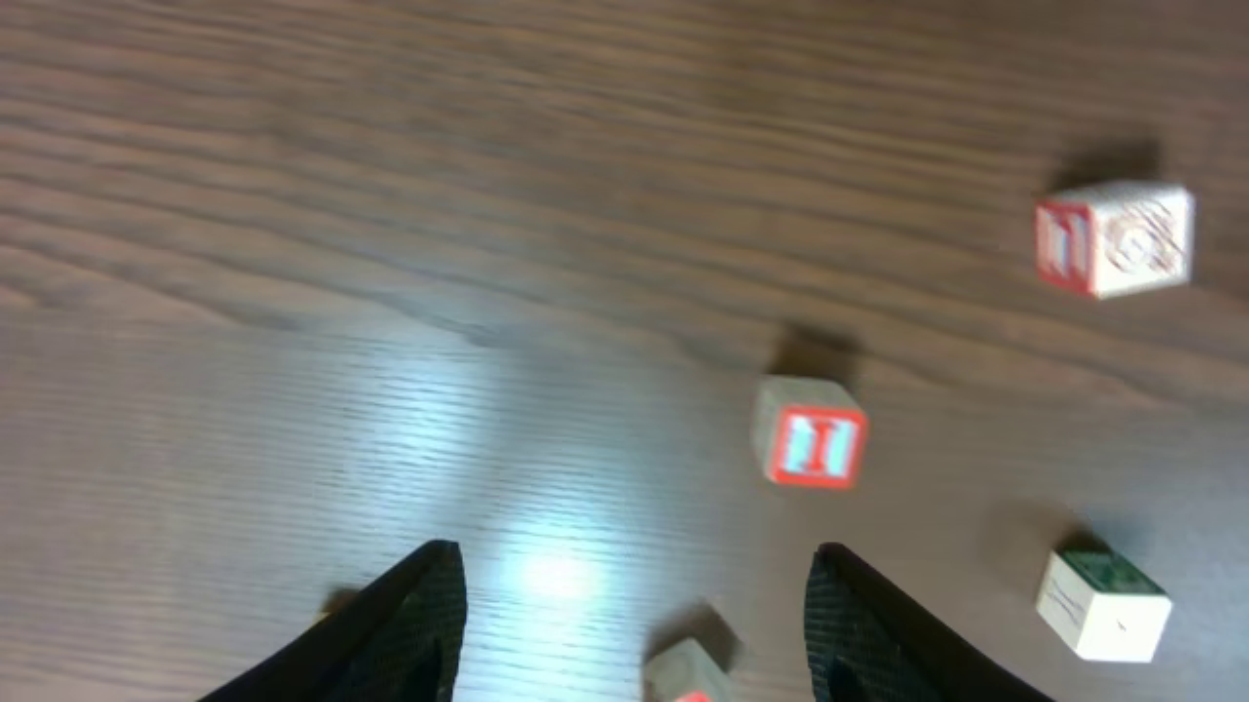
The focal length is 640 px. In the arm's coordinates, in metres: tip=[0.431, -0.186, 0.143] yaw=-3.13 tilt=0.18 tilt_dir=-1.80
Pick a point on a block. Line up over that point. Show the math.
Block: pixel (1117, 225)
Going straight down, the gripper lands at: (608, 329)
Offset right in the image ≈ 0.162 m
Offset up in the image ≈ 0.044 m
Image right, in the arm's axes = (cos(yaw), sin(yaw)) = (cos(-3.13), sin(-3.13)) = (-1.000, -0.012)
Image up, in the arm's axes = (-sin(yaw), cos(yaw)) = (0.012, -1.000)
Move = offset right * image right + offset up * image up = 0.162 * (-1.000, -0.012) + 0.044 * (0.012, -1.000) = (-0.161, -0.046) m
Goal = tip + move = (0.431, -0.186) + (-0.161, -0.046) = (0.270, -0.232) m
Length of the move = sqrt((-0.161)^2 + (-0.046)^2) = 0.167 m
Lined up before the move (within 0.02 m)? 0.167 >= 0.02, so no
